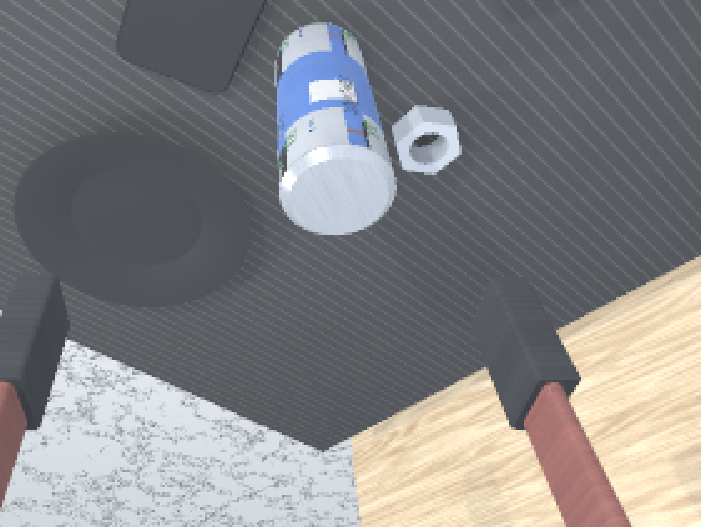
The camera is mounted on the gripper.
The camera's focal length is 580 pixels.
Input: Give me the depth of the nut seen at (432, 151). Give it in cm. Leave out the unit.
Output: 40.8
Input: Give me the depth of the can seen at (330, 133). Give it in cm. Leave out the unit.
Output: 25.5
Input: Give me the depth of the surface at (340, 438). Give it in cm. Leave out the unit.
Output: 70.0
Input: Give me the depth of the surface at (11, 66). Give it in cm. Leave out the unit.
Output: 33.0
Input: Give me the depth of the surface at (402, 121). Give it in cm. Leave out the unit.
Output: 39.2
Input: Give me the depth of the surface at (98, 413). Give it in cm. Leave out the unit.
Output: 213.8
